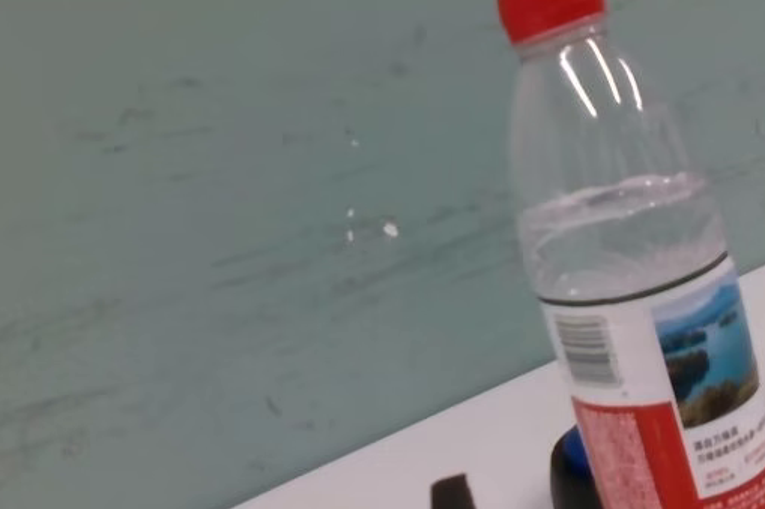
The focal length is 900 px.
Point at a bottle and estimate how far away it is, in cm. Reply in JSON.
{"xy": [631, 274], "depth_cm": 27.7}
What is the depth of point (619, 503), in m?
0.307
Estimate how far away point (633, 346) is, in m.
0.282
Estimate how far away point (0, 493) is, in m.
0.496
